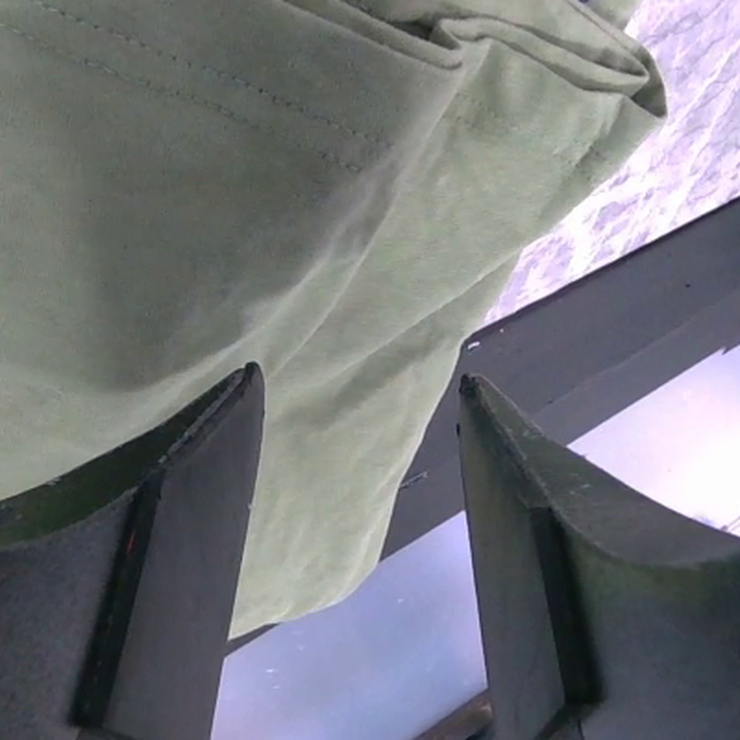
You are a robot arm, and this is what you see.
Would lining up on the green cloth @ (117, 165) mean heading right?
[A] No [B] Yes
[A] No
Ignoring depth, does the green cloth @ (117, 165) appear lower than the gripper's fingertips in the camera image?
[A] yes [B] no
[B] no
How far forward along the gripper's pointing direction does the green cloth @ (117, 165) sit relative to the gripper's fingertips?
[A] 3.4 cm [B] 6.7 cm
[A] 3.4 cm
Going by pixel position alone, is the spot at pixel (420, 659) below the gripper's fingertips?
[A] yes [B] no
[A] yes
